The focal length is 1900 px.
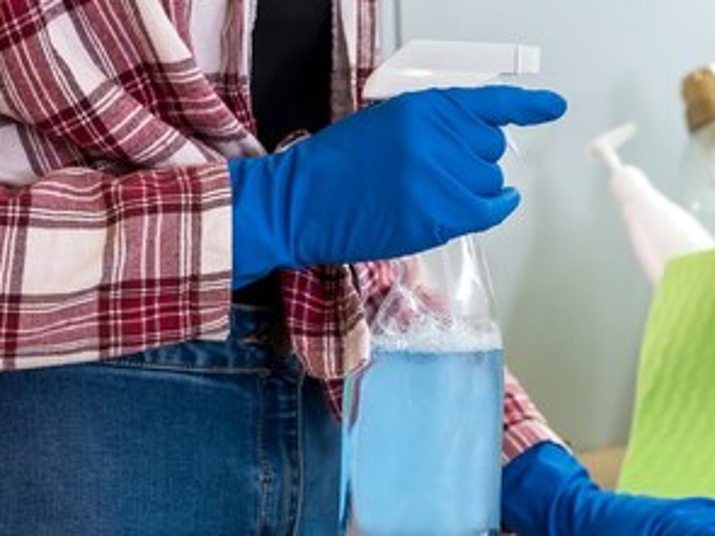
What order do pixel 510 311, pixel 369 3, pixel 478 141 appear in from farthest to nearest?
pixel 510 311, pixel 369 3, pixel 478 141

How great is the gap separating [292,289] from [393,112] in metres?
0.13

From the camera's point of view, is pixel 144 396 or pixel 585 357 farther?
pixel 585 357

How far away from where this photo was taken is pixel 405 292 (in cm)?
107

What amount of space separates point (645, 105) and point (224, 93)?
0.67 m

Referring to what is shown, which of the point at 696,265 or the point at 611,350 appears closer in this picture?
the point at 696,265

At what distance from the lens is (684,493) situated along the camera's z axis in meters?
1.25

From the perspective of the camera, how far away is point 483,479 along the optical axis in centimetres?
102

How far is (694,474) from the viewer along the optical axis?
49.6 inches

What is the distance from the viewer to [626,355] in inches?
63.1

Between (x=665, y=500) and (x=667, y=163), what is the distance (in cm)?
58

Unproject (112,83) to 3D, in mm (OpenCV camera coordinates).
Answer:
(-124, -94, 980)

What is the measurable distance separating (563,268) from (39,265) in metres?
0.71

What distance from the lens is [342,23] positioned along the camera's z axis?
1.10 m

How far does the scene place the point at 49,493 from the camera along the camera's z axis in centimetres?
97

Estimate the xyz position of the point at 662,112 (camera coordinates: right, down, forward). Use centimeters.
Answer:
(27, -14, 164)

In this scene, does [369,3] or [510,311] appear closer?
[369,3]

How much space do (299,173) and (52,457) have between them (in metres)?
0.19

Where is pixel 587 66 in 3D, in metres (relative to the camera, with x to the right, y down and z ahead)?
(0.19, -0.17, 1.58)

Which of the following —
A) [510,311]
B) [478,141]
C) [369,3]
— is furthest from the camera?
[510,311]

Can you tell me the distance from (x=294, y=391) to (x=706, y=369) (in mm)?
370

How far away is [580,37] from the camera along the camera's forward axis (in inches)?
62.0

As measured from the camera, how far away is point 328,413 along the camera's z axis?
109cm
